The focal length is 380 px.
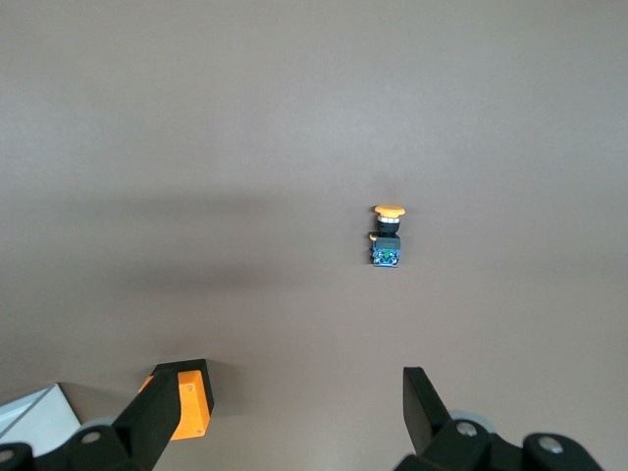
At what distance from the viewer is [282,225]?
0.510 meters

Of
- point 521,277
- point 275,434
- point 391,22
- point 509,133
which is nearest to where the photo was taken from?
point 391,22

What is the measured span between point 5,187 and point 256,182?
32.2 cm

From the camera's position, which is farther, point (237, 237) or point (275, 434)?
point (275, 434)

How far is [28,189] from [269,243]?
317mm

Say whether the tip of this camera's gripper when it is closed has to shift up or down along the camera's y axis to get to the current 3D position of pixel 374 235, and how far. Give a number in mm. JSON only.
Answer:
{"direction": "up", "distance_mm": 63}

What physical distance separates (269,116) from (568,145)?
39.9cm

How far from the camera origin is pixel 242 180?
1.624 ft

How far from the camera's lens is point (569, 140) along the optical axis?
0.503m

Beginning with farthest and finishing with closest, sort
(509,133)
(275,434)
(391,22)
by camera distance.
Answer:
(275,434), (509,133), (391,22)

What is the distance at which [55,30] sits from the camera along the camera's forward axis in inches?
17.67

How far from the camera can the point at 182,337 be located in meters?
0.536

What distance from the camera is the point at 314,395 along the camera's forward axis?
0.564 meters

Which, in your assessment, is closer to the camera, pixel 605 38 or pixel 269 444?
pixel 605 38

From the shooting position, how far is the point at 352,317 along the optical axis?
0.542 m

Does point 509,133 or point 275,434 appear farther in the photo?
point 275,434

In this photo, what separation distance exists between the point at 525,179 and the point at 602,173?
0.109 metres

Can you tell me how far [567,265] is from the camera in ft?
1.770

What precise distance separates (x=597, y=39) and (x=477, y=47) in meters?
0.154

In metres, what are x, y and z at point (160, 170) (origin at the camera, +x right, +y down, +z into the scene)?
(-0.201, -0.086, 0.488)

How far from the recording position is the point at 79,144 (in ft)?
1.565

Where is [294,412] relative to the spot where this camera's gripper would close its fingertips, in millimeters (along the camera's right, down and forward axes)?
(-21, 204, 405)

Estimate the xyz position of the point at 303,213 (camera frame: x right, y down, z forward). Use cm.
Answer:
(-1.7, -3.2, 50.8)

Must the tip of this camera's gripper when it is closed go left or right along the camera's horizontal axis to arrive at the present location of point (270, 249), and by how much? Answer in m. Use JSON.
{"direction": "left", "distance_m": 0.051}

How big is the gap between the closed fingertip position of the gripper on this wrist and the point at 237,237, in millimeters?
364

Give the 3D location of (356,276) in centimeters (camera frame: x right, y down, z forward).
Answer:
(5.6, 5.4, 53.0)

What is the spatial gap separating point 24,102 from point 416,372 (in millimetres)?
556
